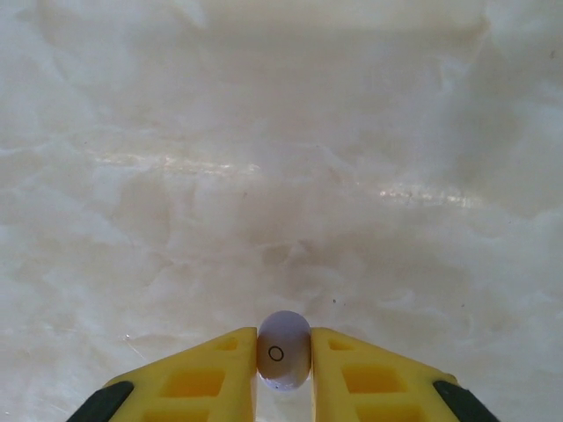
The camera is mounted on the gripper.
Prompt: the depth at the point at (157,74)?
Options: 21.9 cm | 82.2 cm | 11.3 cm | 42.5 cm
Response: 11.3 cm

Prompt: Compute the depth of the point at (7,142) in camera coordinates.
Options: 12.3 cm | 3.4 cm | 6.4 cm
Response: 12.3 cm

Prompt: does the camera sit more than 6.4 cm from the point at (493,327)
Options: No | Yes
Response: Yes

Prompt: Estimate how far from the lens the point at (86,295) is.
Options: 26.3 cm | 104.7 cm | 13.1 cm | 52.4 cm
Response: 13.1 cm

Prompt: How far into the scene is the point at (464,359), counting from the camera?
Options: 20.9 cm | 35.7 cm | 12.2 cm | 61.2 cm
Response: 12.2 cm

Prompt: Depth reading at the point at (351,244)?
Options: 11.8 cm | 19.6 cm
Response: 11.8 cm

